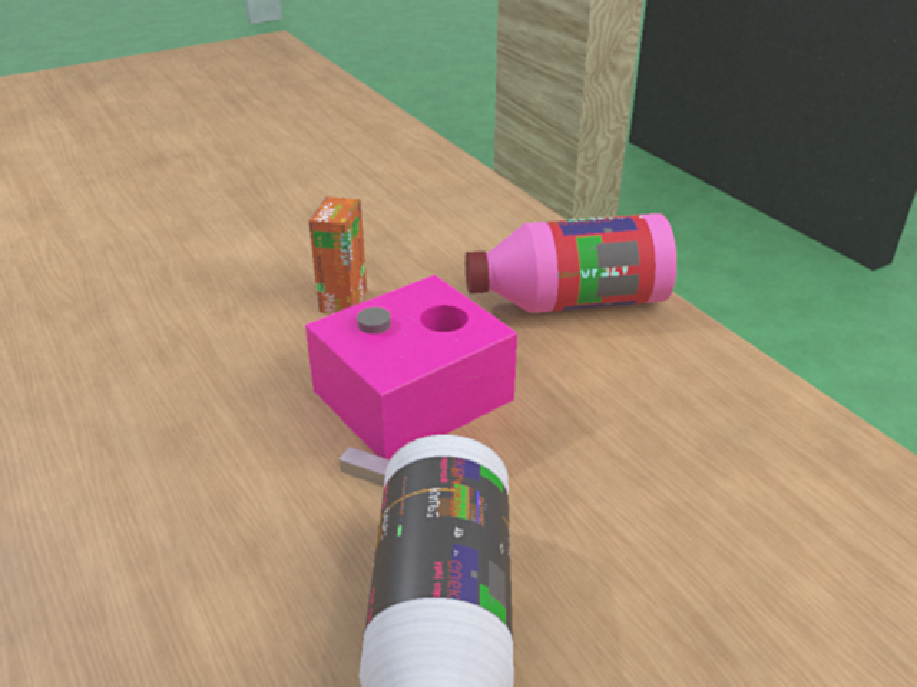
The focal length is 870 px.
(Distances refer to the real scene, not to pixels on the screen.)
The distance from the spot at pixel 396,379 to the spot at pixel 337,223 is 15 cm.
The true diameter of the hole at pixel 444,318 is 3 cm.
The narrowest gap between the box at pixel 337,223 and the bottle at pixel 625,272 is 7 cm.
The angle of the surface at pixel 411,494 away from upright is 63 deg.
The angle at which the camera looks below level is 36 deg.
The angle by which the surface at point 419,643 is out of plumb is 58 deg.
